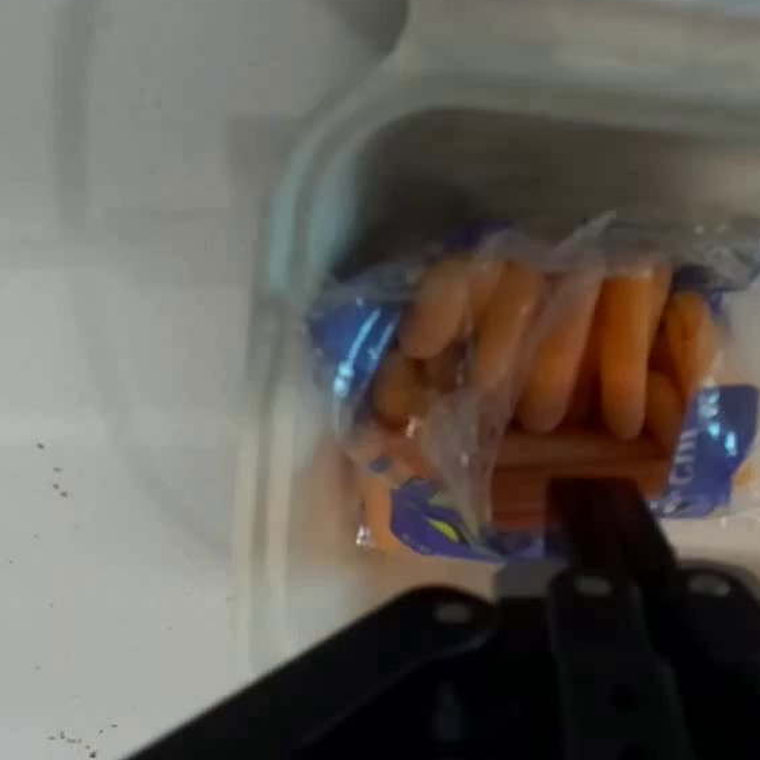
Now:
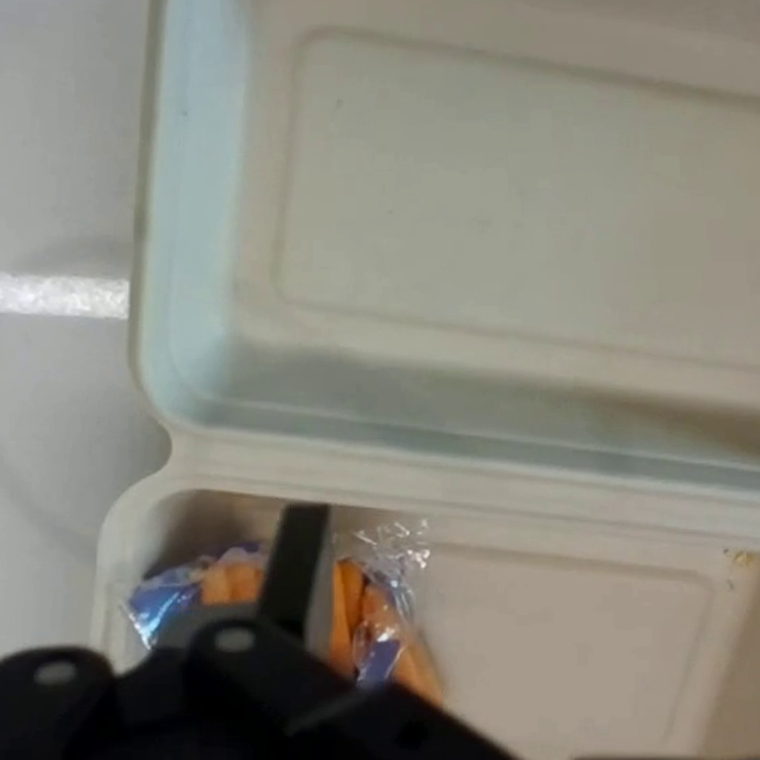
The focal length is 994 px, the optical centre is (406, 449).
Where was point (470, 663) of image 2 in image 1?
out of view
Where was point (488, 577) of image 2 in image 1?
out of view
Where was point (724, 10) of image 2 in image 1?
out of view
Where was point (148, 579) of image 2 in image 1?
[338, 284]
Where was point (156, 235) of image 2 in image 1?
out of view
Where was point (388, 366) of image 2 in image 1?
out of view
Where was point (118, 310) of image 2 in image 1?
out of view
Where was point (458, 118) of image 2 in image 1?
out of view
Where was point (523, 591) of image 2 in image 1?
out of view
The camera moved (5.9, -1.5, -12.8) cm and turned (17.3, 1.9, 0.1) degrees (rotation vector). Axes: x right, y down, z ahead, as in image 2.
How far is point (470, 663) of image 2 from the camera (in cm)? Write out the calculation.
Match in image 1: out of view, so can't triangulate
Depth by eye: about 35.2 cm
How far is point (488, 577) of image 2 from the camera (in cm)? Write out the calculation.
Match in image 1: out of view, so can't triangulate
Depth by eye: about 33.9 cm
